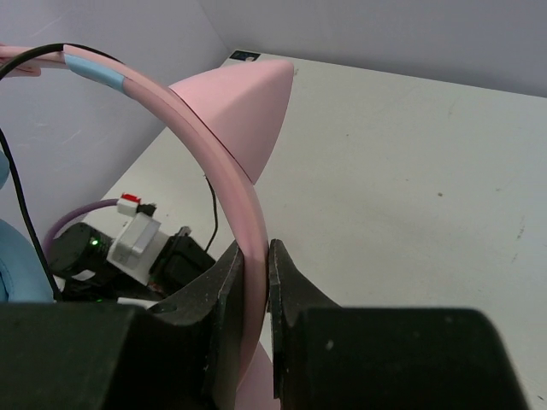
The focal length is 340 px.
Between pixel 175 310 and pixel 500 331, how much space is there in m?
0.437

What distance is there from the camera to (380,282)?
0.469m

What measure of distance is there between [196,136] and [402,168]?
1.632ft

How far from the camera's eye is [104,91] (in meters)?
0.805

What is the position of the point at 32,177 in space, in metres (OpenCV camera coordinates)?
(-0.557, -0.073, 0.765)

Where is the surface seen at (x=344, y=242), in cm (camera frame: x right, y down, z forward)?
(10.8, 5.1, 52.3)

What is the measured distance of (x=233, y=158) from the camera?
0.119 meters

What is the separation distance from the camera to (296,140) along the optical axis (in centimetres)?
68.1

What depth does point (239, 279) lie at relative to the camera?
109mm

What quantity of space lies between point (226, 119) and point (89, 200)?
892 millimetres

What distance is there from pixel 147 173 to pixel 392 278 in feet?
2.071

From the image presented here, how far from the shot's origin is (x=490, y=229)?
1.460 feet

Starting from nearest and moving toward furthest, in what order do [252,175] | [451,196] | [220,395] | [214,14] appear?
[220,395] → [252,175] → [451,196] → [214,14]

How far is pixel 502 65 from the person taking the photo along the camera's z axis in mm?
529

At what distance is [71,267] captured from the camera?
0.336 metres

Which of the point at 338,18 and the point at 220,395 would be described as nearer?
the point at 220,395

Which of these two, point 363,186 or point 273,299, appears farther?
point 363,186

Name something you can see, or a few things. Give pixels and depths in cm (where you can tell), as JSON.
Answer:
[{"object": "small dark tag", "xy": [246, 56]}, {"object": "pointed cat ear", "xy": [244, 98], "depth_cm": 12.2}, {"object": "pink headband", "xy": [197, 120], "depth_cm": 11.1}]
